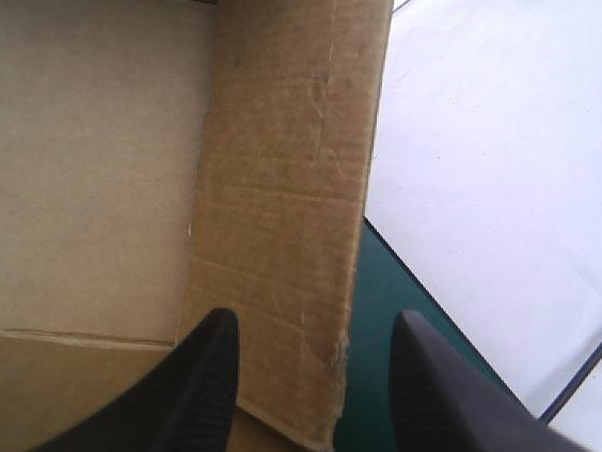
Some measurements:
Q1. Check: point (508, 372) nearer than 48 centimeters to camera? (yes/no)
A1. yes

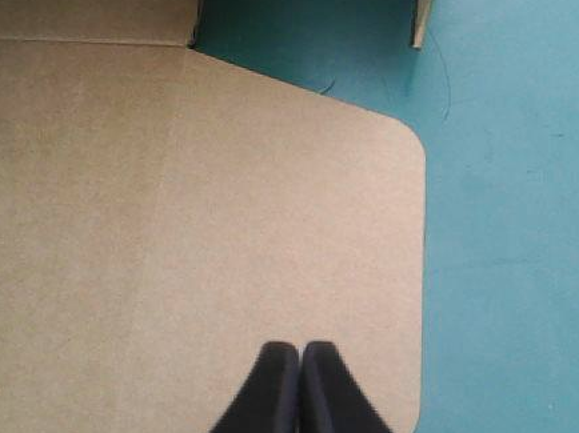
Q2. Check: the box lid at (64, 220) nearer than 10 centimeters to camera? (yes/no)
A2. no

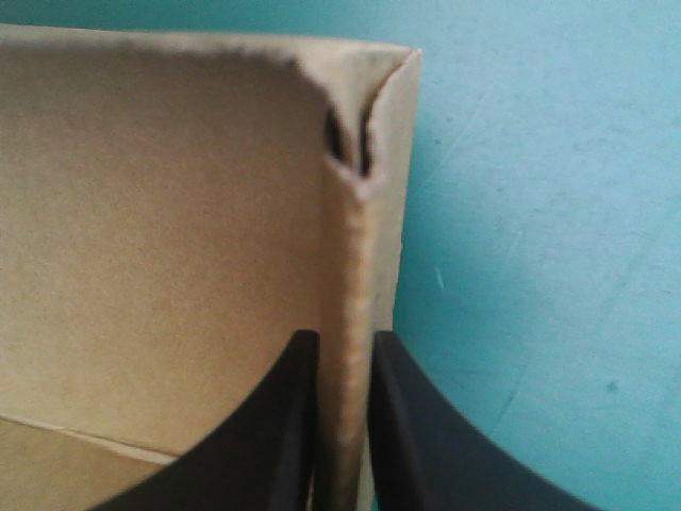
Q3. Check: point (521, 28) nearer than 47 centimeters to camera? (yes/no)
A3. yes

